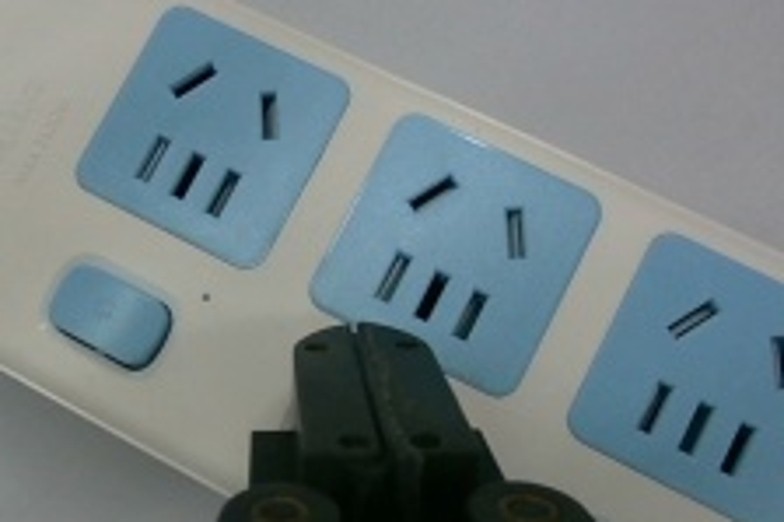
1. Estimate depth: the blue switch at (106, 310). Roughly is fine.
Close to 12 cm.
